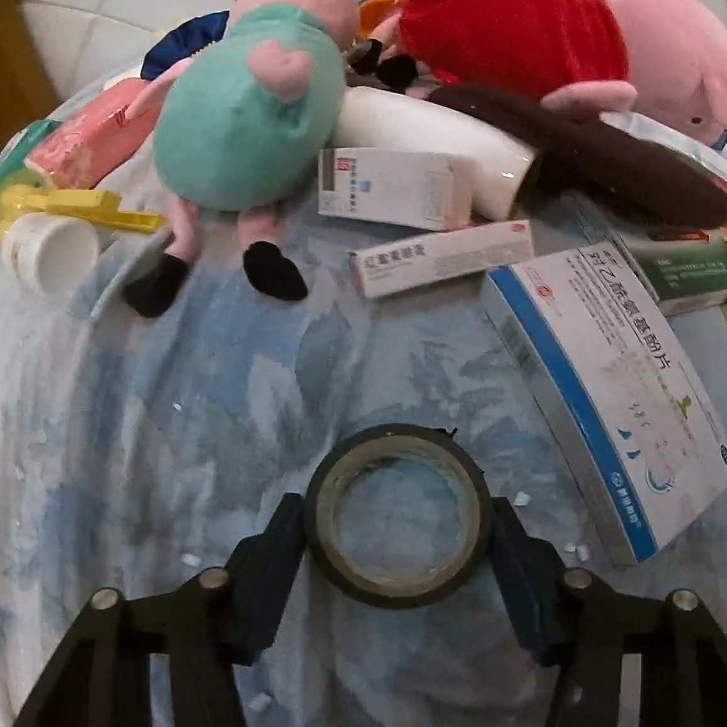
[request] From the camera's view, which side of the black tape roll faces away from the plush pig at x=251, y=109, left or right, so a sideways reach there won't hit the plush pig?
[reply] Right
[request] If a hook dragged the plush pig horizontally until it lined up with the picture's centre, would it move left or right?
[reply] Right
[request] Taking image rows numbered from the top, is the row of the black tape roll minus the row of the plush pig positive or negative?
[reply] Positive
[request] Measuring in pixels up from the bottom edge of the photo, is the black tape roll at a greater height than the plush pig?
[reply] No
